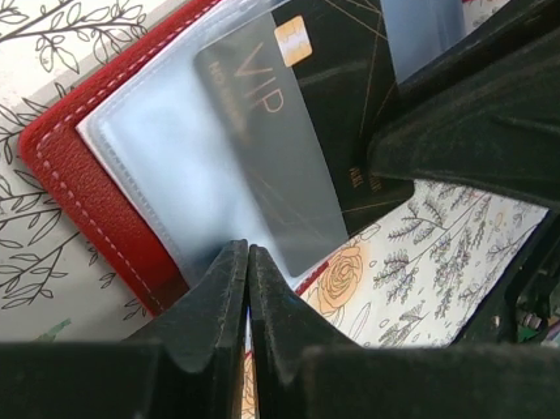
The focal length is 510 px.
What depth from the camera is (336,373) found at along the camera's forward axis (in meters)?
0.03

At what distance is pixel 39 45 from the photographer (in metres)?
0.10

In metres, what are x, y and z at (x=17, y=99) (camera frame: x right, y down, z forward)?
(-0.053, -0.022, 0.100)

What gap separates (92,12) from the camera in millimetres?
106

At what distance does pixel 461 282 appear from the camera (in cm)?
28.3

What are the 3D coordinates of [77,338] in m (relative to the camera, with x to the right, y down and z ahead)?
(-0.052, 0.033, 0.130)

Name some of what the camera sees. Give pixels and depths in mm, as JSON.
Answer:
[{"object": "maroon holder", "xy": [68, 155], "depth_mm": 107}]

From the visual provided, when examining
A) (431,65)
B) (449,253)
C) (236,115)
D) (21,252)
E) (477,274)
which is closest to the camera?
(21,252)

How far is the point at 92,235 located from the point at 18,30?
47 mm

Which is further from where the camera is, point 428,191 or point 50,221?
point 428,191

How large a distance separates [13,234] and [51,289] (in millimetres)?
17

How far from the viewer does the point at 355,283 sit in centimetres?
20.9

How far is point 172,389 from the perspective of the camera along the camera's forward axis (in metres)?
0.04

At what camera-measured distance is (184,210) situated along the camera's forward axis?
13.1 centimetres

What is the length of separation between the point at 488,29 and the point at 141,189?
0.11 m

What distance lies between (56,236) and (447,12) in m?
0.15

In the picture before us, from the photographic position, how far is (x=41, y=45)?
101 mm

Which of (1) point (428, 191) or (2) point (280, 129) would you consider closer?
(2) point (280, 129)
